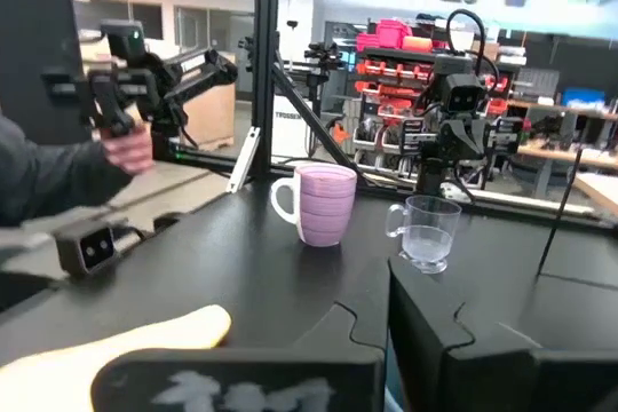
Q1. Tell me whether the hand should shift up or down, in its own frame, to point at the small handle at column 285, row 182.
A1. Move down.

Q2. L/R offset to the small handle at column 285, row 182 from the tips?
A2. Maybe 10.1 cm to the left.

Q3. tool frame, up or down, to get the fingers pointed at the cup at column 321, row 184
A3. Shift down.

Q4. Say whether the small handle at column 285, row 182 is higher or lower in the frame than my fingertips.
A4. In the frame, the small handle at column 285, row 182 appears higher than the fingertips.

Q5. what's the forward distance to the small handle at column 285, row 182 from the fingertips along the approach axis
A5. Looks like 39.9 cm.

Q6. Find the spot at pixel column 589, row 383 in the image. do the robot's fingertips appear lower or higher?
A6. In the image, the robot's fingertips appear higher than the spot at pixel column 589, row 383.

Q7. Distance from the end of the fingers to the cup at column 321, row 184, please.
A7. The cup at column 321, row 184 is 38.8 cm away.

